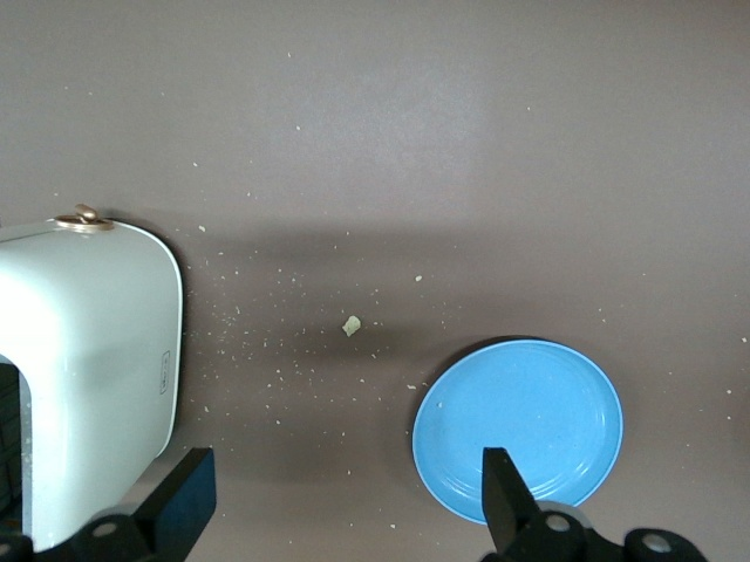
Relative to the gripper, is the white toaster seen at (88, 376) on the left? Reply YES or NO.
YES.
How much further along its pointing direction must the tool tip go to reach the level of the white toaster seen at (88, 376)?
10.9 cm.
